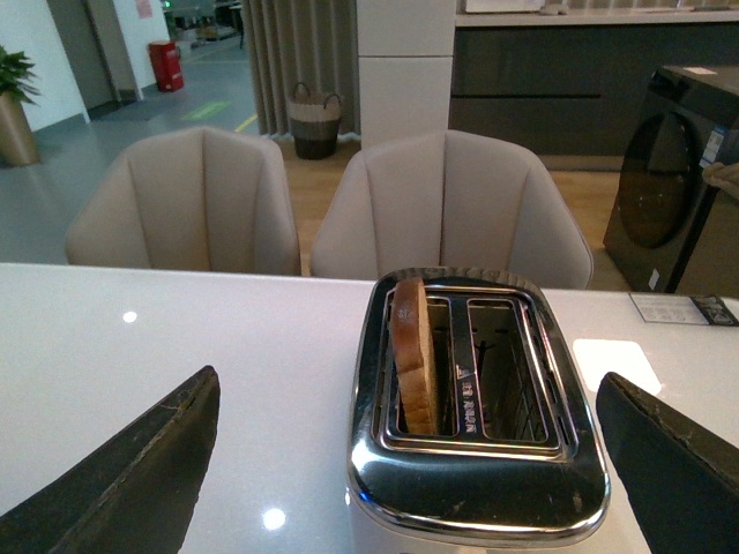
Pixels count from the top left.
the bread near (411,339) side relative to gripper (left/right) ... right
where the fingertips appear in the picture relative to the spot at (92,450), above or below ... above
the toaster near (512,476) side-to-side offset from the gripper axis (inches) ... right 3
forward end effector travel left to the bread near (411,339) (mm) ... 160
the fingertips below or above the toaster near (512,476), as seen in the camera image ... above
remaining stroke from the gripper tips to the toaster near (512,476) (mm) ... 87
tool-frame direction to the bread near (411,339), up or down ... down
